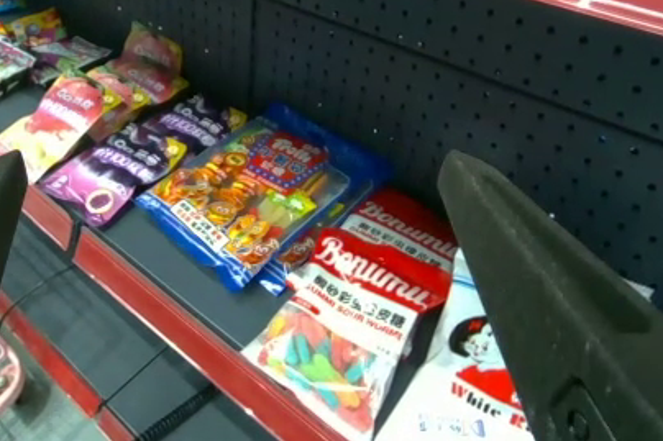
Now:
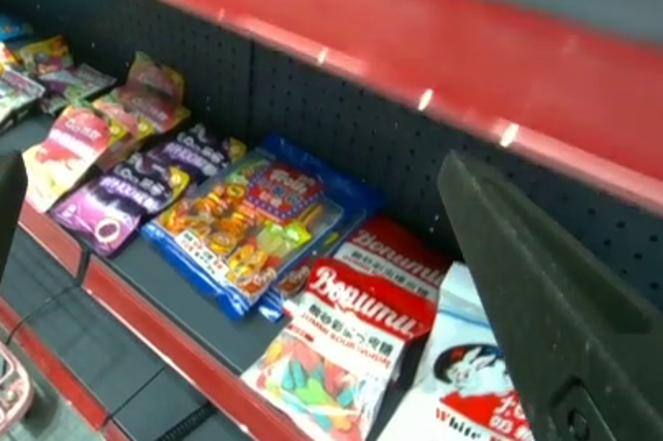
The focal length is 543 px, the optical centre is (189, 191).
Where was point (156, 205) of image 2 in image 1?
[152, 176]
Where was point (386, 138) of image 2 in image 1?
[396, 102]
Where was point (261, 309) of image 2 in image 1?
[263, 282]
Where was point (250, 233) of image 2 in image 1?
[251, 203]
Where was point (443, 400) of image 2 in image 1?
[460, 375]
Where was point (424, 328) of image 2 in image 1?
[438, 299]
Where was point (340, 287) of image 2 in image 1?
[347, 258]
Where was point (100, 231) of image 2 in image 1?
[92, 202]
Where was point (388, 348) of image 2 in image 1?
[399, 320]
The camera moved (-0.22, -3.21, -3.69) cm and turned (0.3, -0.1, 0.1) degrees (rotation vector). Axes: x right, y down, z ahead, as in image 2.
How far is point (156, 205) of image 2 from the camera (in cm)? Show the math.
Same point in image 1: (152, 176)
Lens distortion: small
Corrected for the turn = (152, 176) rotated by (-0.3, 0.1, -0.1) degrees = (153, 179)
Parallax in y = 179 - 205 = -26 px
Pixels from centre = 179 - 191 = -12 px
Depth = (focal length * move down - pixels from centre * move ahead) / parallax = (543 * (-3.21) - (-12) * (-3.69)) / (-26) = (-1743.03 - 44.28) / (-26) = -1787.31 / (-26) = 68.7 cm
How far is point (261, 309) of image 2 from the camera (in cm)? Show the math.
Same point in image 1: (263, 282)
Lens distortion: small
Corrected for the turn = (263, 282) rotated by (-0.3, 0.1, -0.1) degrees = (264, 285)
Parallax in y = 285 - 309 = -24 px
Pixels from centre = 285 - 191 = 94 px
Depth = (focal length * move down - pixels from centre * move ahead) / parallax = (543 * (-3.21) - 94 * (-3.69)) / (-24) = (-1743.03 - (-346.86)) / (-24) = -1396.17 / (-24) = 58.2 cm
